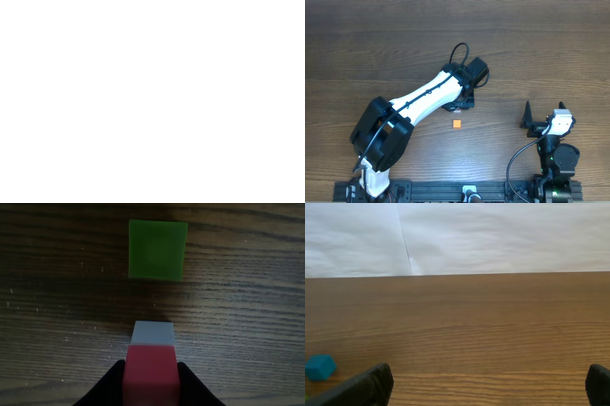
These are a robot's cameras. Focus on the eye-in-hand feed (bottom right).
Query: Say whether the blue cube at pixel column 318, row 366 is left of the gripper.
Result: yes
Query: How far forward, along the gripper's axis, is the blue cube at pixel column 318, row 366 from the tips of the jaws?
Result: Estimated 5.7 inches.
